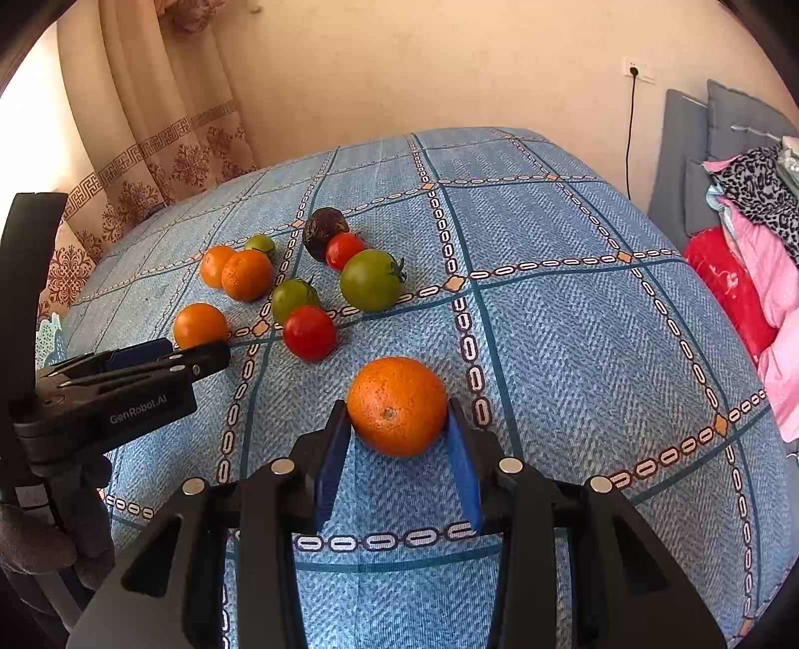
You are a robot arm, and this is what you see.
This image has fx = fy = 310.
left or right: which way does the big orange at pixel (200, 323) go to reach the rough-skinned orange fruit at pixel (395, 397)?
right
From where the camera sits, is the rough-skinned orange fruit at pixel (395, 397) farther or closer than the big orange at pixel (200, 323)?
closer
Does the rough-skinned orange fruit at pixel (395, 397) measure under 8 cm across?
yes
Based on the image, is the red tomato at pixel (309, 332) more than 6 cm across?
no
